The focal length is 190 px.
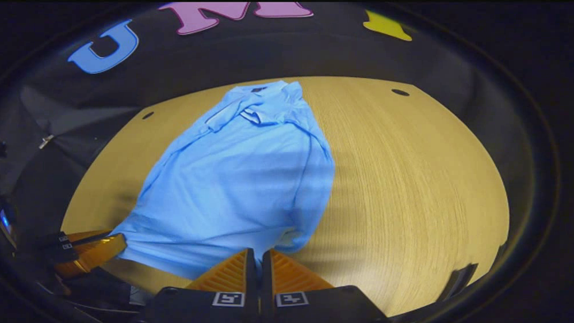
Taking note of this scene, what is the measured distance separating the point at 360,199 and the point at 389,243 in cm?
8.0

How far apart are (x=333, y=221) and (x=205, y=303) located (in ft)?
0.624

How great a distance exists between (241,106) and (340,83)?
35.2 centimetres

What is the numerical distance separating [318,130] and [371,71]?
0.490m

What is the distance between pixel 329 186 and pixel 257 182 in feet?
0.347

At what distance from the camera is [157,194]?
0.826ft

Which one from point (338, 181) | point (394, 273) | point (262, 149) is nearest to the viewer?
point (394, 273)

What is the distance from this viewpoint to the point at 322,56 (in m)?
0.535

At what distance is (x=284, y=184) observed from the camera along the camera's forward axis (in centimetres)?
26.2

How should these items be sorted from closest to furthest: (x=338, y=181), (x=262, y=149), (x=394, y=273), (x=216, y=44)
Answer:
(x=394, y=273), (x=338, y=181), (x=262, y=149), (x=216, y=44)

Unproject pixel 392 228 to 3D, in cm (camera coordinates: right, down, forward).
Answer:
(14.1, 9.1, 19.6)

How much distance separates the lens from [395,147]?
302mm

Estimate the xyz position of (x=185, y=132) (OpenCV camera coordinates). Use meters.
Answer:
(-0.244, -0.086, 0.396)

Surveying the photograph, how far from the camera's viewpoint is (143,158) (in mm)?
372

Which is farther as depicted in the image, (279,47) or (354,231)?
(279,47)

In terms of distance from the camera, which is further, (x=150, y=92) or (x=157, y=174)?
(x=150, y=92)

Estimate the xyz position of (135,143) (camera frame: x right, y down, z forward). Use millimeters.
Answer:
(-488, -86, 450)

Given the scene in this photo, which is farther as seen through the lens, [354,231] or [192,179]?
[192,179]

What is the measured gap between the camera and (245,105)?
1.448 feet

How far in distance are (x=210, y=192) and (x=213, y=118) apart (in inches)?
9.11

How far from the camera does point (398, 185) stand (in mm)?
243

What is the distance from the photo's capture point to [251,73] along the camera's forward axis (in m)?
0.628

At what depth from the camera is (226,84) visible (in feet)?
2.210
